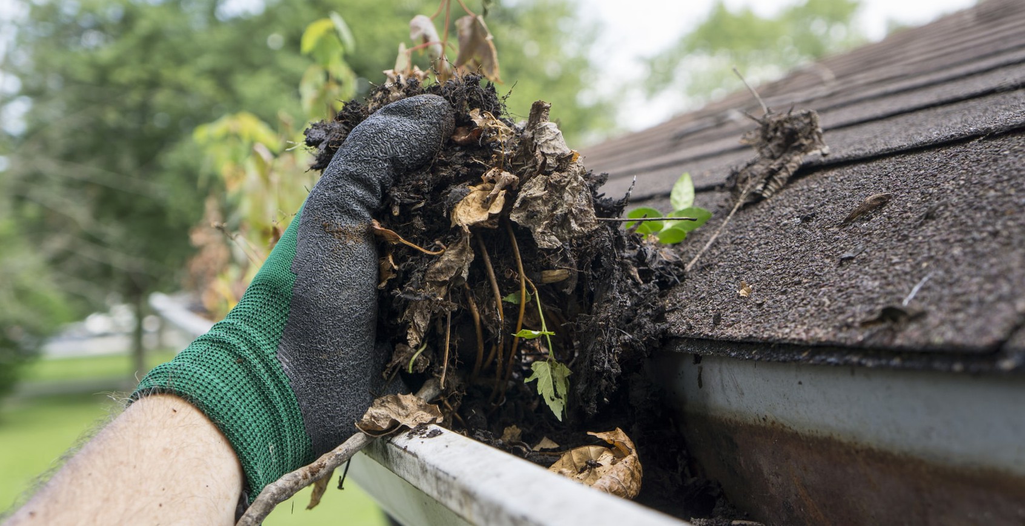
The straight-line distance between the curled dry leaf located at 552,185 and the green and gray work glove located at 308,310 is 11.8 cm.
When the surface at 823,413 and the curled dry leaf located at 552,185 are compared by camera distance, the farther is the curled dry leaf located at 552,185.
The distance of the small green sprout located at 665,220 from the wet dirt clump located at 521,281 is about 10.5 cm.
